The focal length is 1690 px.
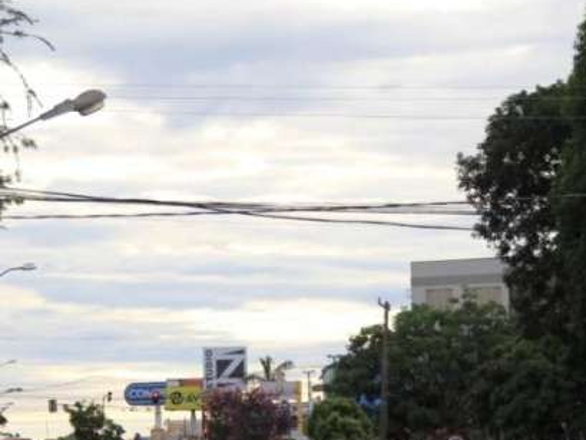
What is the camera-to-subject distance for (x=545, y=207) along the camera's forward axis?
158 ft

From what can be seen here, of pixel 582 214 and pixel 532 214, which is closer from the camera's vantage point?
pixel 582 214

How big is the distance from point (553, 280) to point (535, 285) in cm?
106

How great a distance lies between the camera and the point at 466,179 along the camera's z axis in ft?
161

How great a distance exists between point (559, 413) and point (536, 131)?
1102 centimetres

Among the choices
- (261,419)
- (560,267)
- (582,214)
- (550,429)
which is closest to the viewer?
(582,214)

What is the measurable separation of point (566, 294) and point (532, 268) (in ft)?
11.2

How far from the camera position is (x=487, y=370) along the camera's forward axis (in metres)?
61.6

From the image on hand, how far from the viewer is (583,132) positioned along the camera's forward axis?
37.5 m

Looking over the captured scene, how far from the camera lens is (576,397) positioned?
178 feet

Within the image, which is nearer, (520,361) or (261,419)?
(520,361)

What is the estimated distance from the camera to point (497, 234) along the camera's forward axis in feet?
160

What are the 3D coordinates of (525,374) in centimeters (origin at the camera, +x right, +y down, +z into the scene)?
(776, 517, 5666)

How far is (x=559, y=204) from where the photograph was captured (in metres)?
38.2

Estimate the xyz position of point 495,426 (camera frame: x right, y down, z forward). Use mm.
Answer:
(7051, 7201, 59147)

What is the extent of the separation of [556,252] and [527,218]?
86.7 inches

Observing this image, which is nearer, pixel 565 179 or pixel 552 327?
pixel 565 179

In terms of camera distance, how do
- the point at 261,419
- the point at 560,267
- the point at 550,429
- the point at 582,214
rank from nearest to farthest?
1. the point at 582,214
2. the point at 560,267
3. the point at 550,429
4. the point at 261,419

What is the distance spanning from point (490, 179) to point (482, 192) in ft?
1.68

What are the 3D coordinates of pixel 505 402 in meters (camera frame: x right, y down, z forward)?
(7.25, 6.22, 57.95)

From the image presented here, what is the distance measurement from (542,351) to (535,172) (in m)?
10.1

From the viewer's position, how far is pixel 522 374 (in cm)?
5678

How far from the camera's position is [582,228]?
1470 inches
